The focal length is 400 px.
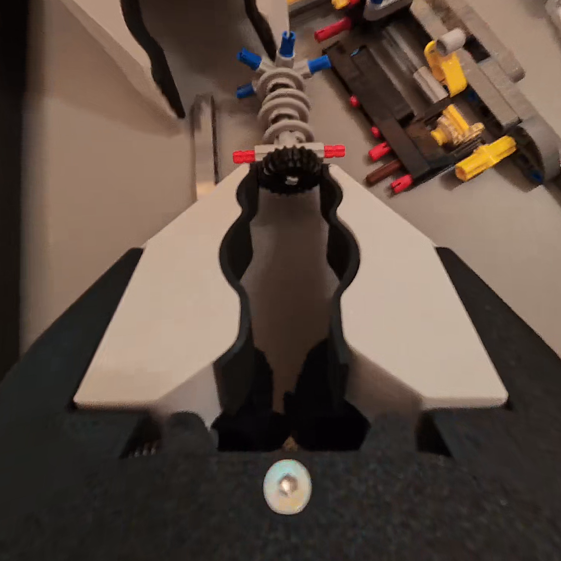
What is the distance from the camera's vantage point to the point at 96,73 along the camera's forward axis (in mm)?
174

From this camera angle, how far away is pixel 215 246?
0.312ft

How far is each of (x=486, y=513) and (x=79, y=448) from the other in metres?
0.054

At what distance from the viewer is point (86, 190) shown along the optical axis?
0.562ft

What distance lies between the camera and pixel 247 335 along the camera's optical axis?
78 mm

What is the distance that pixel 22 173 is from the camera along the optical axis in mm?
175

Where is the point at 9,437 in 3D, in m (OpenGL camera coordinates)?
(-0.039, -0.021, -0.065)

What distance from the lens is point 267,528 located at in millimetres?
52

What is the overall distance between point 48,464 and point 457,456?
0.057 m

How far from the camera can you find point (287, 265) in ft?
0.526

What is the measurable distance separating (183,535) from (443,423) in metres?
0.038

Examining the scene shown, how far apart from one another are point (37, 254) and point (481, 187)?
0.184 metres

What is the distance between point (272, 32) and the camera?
13.7 centimetres

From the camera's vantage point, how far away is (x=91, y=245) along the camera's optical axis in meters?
0.169

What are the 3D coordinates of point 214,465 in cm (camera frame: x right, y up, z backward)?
(-0.8, -2.3, -5.7)

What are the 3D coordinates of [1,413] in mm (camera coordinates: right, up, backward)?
(-42, -19, -68)
